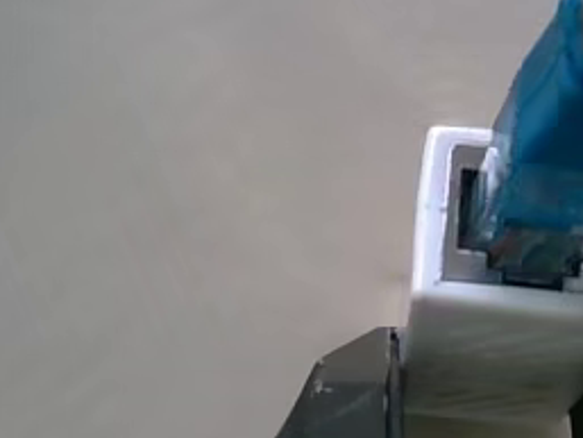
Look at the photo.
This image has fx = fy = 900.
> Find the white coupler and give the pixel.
(518,309)
